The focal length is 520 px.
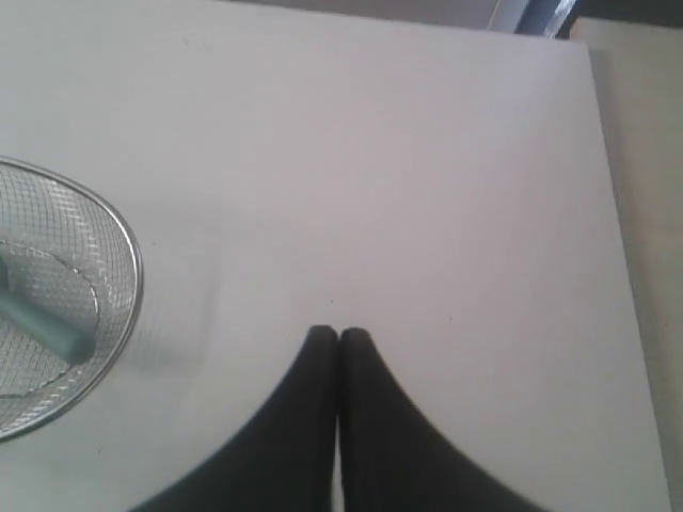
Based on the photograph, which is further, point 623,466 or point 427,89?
point 427,89

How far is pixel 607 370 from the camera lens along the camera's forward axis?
1.455 ft

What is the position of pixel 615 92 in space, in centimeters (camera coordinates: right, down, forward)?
(31.3, -16.0, 60.4)

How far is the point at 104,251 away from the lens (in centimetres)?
43.7

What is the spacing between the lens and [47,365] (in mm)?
417

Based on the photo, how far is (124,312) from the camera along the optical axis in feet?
1.38

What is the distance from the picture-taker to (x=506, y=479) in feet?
1.31

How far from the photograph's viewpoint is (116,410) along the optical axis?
16.07 inches

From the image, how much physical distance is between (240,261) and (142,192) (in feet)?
0.39

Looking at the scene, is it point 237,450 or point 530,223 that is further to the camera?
point 530,223

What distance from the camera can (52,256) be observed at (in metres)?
0.46

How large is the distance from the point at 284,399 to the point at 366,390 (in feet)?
0.04

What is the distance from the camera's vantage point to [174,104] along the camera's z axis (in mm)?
551

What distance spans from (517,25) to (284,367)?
58.4 centimetres

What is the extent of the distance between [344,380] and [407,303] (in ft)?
1.22

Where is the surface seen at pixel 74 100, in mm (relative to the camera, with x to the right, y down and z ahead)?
(-273, -136, 545)

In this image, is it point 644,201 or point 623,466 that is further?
point 644,201
